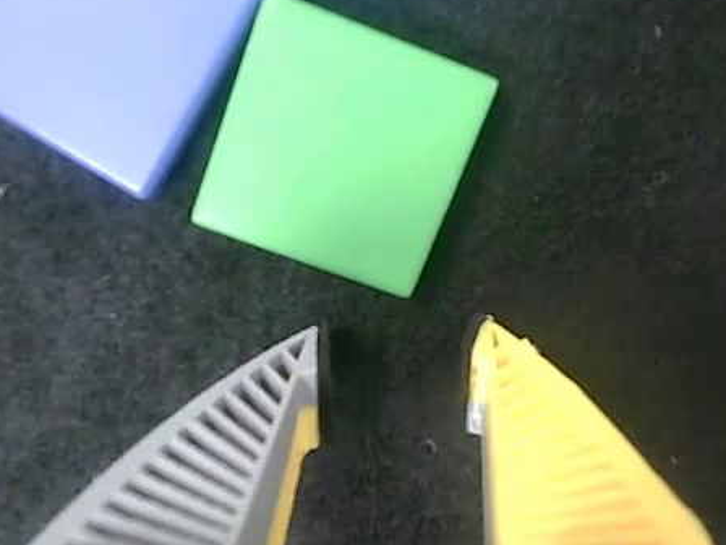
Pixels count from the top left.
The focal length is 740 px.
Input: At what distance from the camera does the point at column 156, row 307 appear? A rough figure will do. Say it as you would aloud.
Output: twelve centimetres
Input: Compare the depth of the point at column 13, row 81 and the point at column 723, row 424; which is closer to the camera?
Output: the point at column 13, row 81
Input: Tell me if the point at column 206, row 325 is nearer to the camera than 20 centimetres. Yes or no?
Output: yes
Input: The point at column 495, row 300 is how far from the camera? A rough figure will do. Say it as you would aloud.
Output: twelve centimetres
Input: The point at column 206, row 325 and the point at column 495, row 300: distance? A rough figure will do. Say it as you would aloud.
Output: five centimetres
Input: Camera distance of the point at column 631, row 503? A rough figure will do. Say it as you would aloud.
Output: nine centimetres
